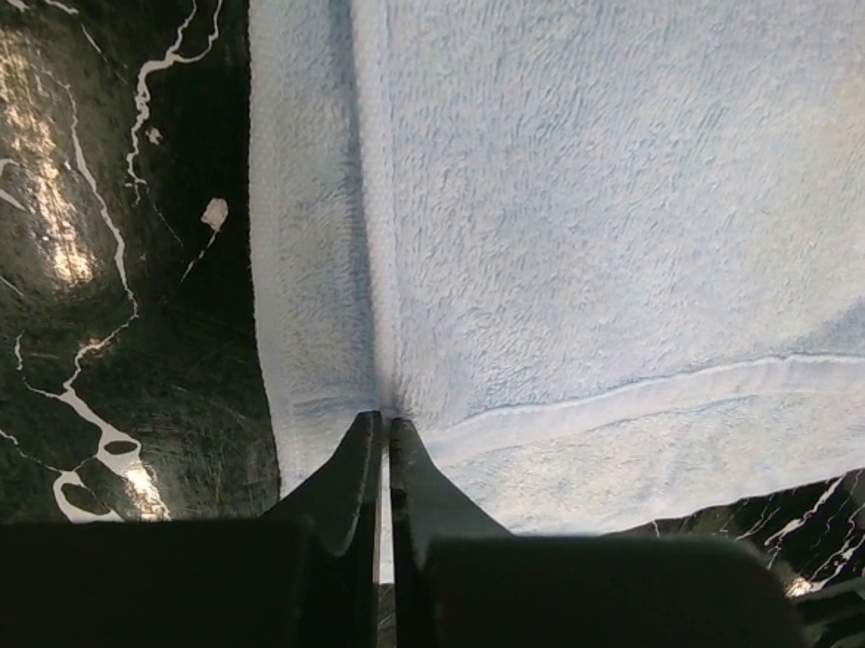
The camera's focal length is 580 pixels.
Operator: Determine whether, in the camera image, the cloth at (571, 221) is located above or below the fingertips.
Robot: above
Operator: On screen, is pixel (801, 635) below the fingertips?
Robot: yes
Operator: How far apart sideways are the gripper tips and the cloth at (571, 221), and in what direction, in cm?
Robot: 4.6 to the right
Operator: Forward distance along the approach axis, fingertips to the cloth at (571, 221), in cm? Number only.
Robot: 3.8
